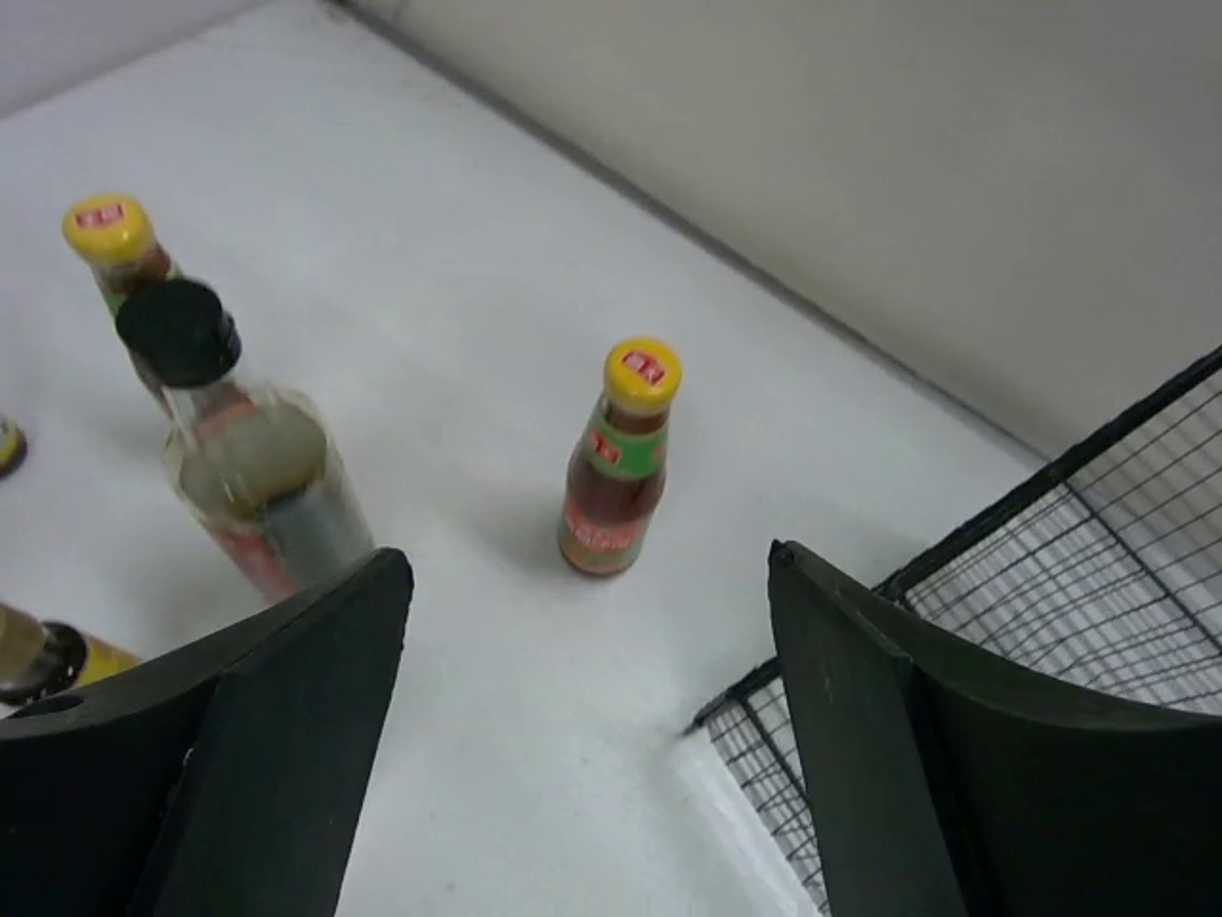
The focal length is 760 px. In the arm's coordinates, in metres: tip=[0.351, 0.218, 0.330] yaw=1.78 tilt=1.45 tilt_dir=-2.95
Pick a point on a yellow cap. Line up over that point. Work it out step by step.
Yellow cap: pixel (642, 371)
Where the gripper would land: (533, 807)
Gap right in the image ≈ 0.030 m
Gap up in the image ≈ 0.139 m
Image right, in the arm's axes = (cos(yaw), sin(yaw)) = (cos(1.78), sin(1.78)) = (-0.208, 0.978)
Image up, in the arm's axes = (-sin(yaw), cos(yaw)) = (-0.978, -0.208)
Move = gap right · image right + gap up · image up = 0.030 · (-0.208, 0.978) + 0.139 · (-0.978, -0.208) = (-0.142, 0.000) m
New position = tip + move = (0.351, 0.218) + (-0.142, 0.000) = (0.209, 0.218) m
Distance to move = √((-0.142)² + 0.000²) = 0.142 m
Lined up already (within 0.02 m)? 0.142 ≥ 0.02, so no
